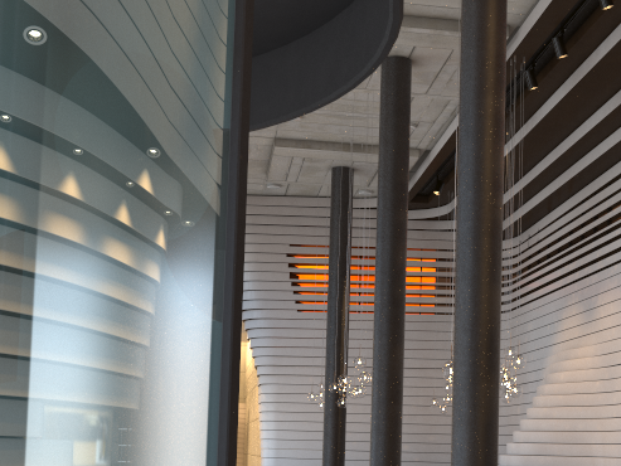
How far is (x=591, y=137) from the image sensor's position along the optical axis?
1512cm

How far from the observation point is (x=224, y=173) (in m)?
2.05

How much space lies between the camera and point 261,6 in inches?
152

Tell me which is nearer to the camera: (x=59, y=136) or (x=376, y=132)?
(x=59, y=136)

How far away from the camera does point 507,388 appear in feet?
40.8

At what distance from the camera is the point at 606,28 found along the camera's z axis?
12.3 meters

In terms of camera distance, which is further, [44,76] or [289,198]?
[289,198]

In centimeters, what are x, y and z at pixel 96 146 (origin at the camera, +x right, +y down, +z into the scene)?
(-34, -14, 187)

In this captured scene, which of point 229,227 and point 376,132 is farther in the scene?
point 376,132

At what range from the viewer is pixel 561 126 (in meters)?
15.3

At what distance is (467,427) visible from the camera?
27.9 ft

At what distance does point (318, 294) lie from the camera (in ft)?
75.5

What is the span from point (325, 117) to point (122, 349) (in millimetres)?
15023

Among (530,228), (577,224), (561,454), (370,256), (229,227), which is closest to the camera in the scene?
(229,227)

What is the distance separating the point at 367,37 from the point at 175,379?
6.36 feet

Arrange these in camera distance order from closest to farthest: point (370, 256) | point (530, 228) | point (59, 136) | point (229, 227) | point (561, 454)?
1. point (59, 136)
2. point (229, 227)
3. point (561, 454)
4. point (530, 228)
5. point (370, 256)

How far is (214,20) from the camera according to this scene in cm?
207

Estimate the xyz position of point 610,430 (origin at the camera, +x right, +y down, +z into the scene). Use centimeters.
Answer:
(411, 268, 1479)

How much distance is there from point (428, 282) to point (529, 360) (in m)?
3.16

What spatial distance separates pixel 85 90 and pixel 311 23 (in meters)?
2.20

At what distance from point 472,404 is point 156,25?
22.7 ft

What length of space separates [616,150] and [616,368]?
9.70ft

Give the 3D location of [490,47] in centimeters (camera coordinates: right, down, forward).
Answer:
(145, -148, 908)
